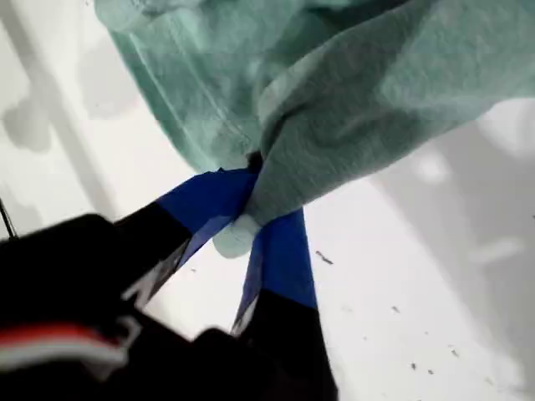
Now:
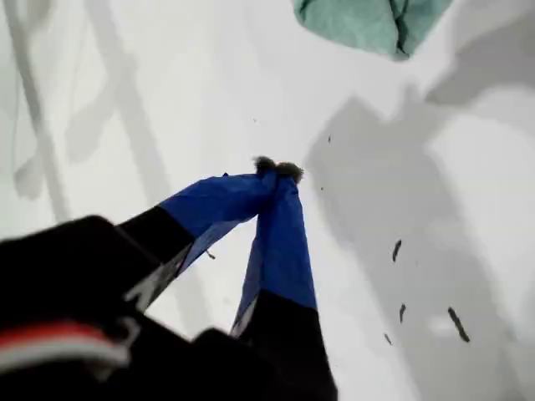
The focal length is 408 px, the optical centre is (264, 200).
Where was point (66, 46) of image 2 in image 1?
out of view
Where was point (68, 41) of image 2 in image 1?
out of view
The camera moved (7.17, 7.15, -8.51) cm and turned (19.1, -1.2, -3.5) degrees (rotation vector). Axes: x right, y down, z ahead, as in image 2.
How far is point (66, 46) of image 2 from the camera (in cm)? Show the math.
In image 1: out of view, so can't triangulate
Depth: about 31.4 cm
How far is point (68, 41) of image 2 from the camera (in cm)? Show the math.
In image 1: out of view, so can't triangulate
Depth: about 31.0 cm
